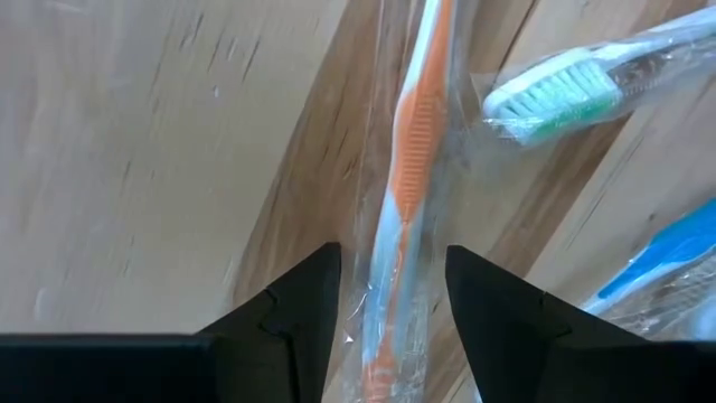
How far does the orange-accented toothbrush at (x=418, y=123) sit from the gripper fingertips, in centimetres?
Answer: 4.5 centimetres.
